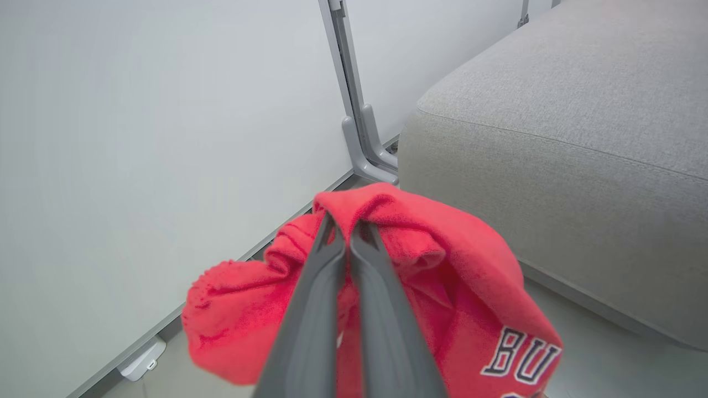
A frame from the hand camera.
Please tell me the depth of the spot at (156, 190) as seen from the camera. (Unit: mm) 485 mm, roughly.
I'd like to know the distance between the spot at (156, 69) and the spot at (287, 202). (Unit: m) That's roughly 0.389 m.
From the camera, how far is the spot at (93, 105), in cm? Approximately 38.5 cm.
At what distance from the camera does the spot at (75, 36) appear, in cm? Around 34.5 cm.
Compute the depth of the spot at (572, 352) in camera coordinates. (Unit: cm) Roughly 43.2 cm from the viewpoint.
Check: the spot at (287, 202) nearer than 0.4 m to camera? no
